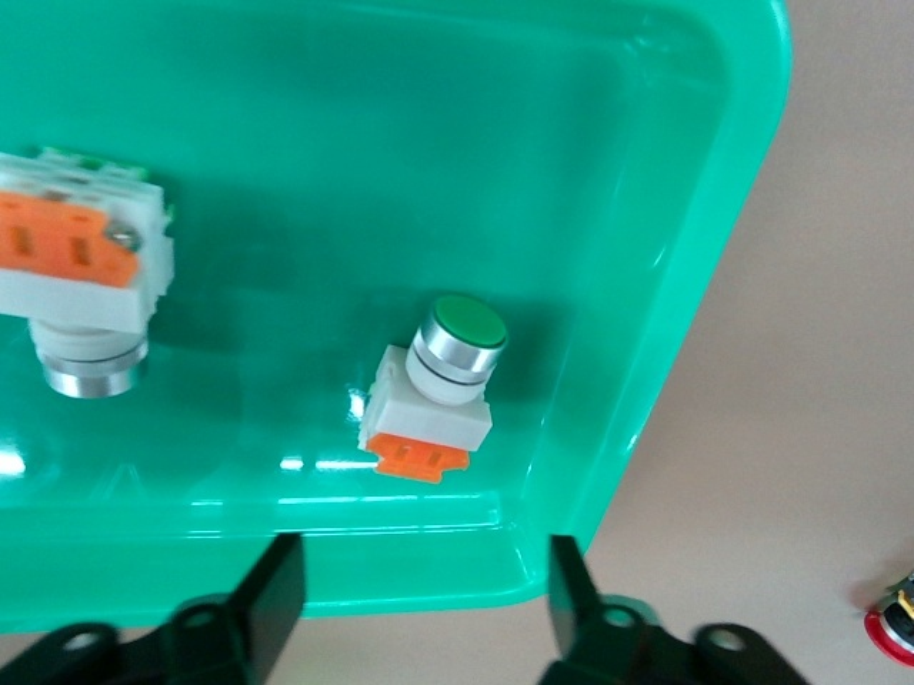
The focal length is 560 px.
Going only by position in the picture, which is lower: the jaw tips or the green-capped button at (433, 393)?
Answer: the jaw tips
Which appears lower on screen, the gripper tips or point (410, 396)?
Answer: the gripper tips
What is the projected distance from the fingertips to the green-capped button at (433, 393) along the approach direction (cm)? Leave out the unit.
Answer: 1.8
